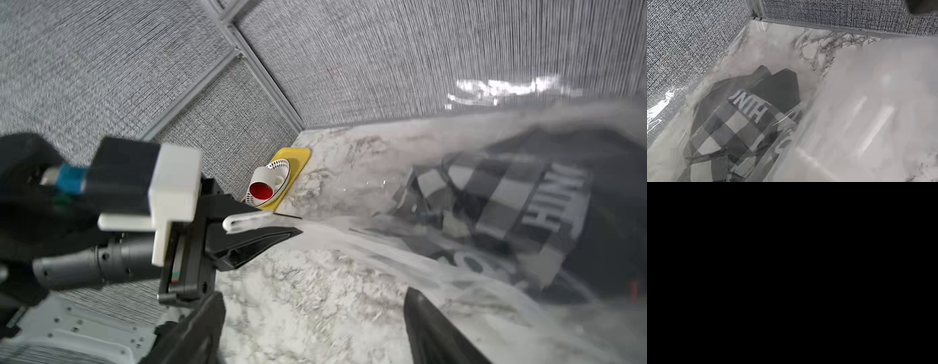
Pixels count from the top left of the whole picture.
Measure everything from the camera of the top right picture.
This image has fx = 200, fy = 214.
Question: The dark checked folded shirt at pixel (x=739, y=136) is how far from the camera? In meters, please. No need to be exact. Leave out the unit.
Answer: 0.42

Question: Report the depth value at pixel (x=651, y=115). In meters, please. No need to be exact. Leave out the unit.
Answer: 0.49

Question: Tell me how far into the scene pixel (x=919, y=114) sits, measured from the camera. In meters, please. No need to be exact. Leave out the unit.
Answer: 0.40

